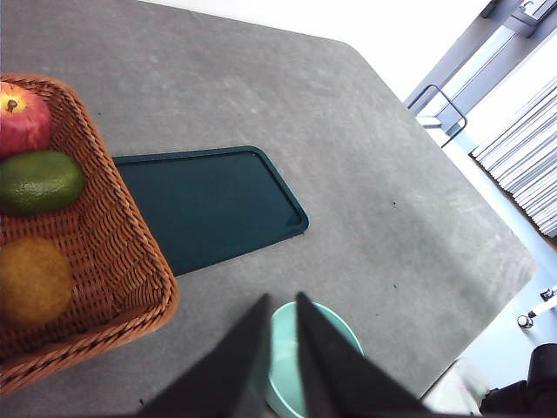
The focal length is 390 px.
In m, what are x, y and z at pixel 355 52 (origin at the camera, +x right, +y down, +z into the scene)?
(0.201, -0.449, 1.135)

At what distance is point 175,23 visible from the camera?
73.8 centimetres

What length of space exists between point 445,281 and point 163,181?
1.585 feet

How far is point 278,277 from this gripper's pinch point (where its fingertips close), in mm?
370

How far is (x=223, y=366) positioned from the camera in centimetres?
8.1

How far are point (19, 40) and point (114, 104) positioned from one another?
142mm

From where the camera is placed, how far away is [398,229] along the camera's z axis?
2.278 ft

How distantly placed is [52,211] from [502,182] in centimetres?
346.0

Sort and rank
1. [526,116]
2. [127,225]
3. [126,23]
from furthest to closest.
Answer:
[526,116], [126,23], [127,225]

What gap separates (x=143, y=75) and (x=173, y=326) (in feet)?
1.29

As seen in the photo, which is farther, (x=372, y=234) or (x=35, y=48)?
(x=372, y=234)

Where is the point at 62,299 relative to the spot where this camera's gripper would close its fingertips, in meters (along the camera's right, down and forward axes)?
(-0.172, 0.039, 0.182)

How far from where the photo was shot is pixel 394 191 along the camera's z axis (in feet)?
2.53

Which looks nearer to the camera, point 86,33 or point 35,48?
point 35,48

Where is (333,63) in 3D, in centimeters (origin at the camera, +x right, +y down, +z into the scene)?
(12.3, -37.3, 101.0)

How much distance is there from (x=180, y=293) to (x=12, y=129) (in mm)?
214

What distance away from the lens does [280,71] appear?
833mm

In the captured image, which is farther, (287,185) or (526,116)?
(526,116)

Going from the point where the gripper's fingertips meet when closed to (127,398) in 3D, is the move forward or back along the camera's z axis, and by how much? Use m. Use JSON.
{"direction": "forward", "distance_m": 0.205}

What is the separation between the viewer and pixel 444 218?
2.640ft

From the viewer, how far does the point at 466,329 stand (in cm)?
61.7

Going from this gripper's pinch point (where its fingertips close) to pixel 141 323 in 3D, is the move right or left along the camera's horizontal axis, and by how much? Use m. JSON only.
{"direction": "left", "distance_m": 0.113}

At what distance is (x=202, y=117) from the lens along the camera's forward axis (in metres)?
0.61

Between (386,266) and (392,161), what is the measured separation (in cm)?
30.4

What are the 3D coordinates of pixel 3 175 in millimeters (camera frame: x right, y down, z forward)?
(-238, -29, 334)

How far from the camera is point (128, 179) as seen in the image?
460 millimetres

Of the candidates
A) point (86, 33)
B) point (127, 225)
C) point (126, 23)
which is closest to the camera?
point (127, 225)
